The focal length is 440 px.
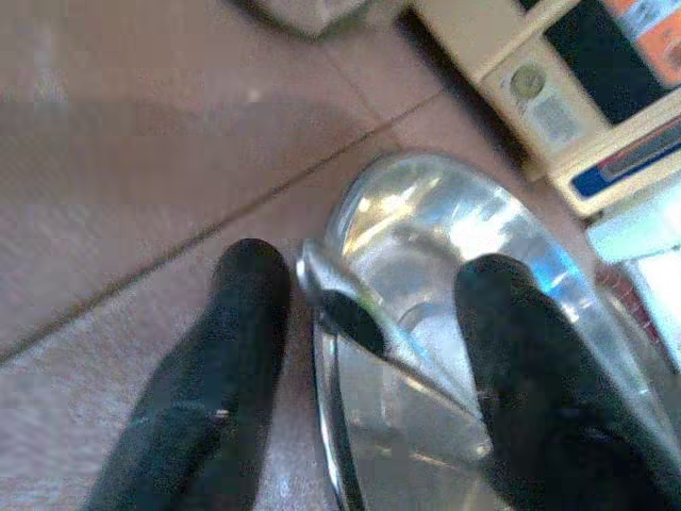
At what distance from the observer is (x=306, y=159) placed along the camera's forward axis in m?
0.163

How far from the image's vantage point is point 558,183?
0.923ft

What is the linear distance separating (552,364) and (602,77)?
242 millimetres

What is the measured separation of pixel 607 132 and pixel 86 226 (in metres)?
0.275

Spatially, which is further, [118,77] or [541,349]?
[118,77]

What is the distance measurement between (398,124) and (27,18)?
6.17 inches

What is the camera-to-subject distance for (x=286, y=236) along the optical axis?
0.139m

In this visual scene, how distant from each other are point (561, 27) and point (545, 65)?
0.020 m

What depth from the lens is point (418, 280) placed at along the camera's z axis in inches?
7.10

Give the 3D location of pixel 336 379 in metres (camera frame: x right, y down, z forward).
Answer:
(-0.001, 0.030, 0.104)

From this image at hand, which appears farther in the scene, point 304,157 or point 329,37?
point 329,37

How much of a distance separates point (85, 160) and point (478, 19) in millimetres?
237

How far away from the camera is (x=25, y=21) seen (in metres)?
0.112

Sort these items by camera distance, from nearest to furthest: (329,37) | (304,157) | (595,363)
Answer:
(595,363) < (304,157) < (329,37)

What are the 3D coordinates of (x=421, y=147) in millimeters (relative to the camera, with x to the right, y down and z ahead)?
(42, -58, 227)

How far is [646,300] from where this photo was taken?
1.248ft

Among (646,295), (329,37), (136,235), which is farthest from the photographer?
(646,295)

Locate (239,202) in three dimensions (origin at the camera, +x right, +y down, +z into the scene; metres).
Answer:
(-0.032, -0.017, 0.133)

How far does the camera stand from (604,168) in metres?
0.265

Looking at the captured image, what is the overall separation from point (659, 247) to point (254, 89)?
33.7cm

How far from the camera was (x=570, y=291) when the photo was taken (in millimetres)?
209

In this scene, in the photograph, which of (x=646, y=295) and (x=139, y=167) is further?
(x=646, y=295)

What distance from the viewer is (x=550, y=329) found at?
7.1cm
